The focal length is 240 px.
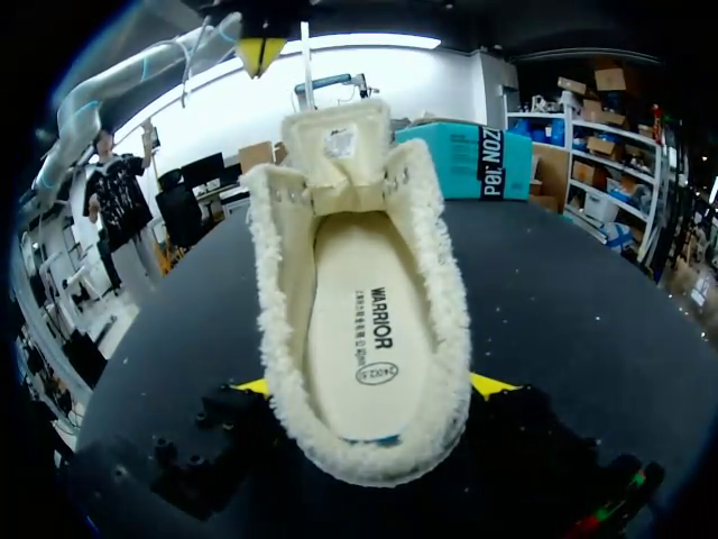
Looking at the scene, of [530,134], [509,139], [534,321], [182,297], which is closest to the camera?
[534,321]

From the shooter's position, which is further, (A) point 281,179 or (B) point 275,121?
(B) point 275,121

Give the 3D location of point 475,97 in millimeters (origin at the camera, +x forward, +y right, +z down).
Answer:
(2683, 1668, -3142)

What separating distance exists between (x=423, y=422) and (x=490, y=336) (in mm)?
88

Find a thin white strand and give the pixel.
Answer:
(304, 62)

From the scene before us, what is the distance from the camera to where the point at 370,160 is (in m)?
0.143

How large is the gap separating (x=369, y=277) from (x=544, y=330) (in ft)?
0.398

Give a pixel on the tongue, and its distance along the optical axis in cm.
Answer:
(338, 157), 14.4 cm

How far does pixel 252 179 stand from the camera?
93 mm

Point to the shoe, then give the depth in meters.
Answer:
[359,258], 0.146 meters

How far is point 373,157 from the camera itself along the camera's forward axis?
0.142 m

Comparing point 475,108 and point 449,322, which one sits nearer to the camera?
point 449,322

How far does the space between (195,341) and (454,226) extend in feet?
1.007

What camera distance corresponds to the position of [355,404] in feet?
0.257

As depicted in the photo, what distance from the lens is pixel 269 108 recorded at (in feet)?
7.486

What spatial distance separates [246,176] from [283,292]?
0.199ft

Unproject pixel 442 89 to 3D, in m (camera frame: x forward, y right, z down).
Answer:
(2.585, 1.060, -3.073)

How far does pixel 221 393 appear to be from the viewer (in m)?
0.064

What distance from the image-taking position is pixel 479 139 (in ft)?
1.087

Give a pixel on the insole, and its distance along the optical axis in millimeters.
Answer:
(361, 326), 110 millimeters

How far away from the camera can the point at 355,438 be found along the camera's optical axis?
66 millimetres
